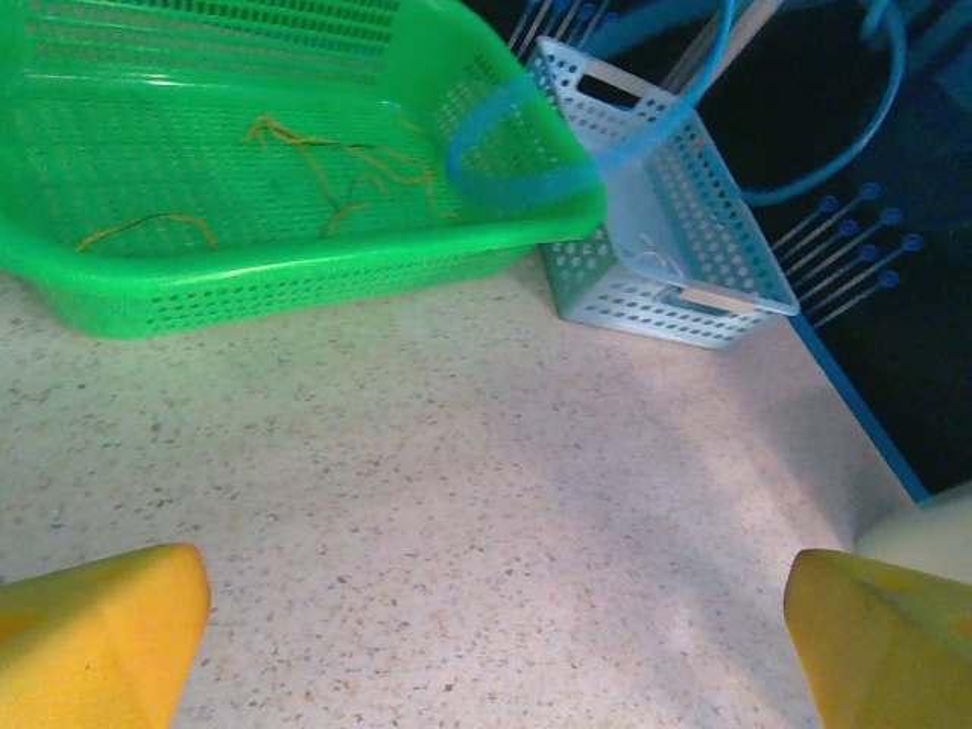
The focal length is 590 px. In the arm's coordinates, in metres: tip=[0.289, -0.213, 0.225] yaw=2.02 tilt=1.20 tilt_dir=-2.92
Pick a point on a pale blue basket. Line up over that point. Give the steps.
Pale blue basket: pixel (684, 284)
Where the gripper would land: (243, 725)
Error right in the picture ≈ 0.225 m
Error up in the picture ≈ 0.287 m
Picture right, in the arm's axes = (cos(yaw), sin(yaw)) = (cos(2.02), sin(2.02)) = (-0.434, 0.901)
Picture up, in the arm's axes = (-sin(yaw), cos(yaw)) = (-0.901, -0.434)
Move = error right × picture right + error up × picture up = 0.225 × (-0.434, 0.901) + 0.287 × (-0.901, -0.434) = (-0.356, 0.078) m
Goal = tip + move = (0.289, -0.213) + (-0.356, 0.078) = (-0.067, -0.135) m
Distance to move = √((-0.356)² + 0.078²) = 0.364 m
Lined up before moving (within 0.02 m)? 0.364 ≥ 0.02, so no
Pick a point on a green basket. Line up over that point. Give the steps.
Green basket: pixel (132, 99)
Where the gripper would land: (243, 725)
Error right in the picture ≈ -0.161 m
Error up in the picture ≈ 0.342 m
Picture right, in the arm's axes = (cos(yaw), sin(yaw)) = (cos(2.02), sin(2.02)) = (-0.434, 0.901)
Picture up, in the arm's axes = (-sin(yaw), cos(yaw)) = (-0.901, -0.434)
Move = error right × picture right + error up × picture up = -0.161 × (-0.434, 0.901) + 0.342 × (-0.901, -0.434) = (-0.238, -0.293) m
Goal = tip + move = (0.289, -0.213) + (-0.238, -0.293) = (0.051, -0.506) m
Distance to move = √((-0.238)² + (-0.293)²) = 0.377 m
Lined up before moving (within 0.02 m)? 0.377 ≥ 0.02, so no
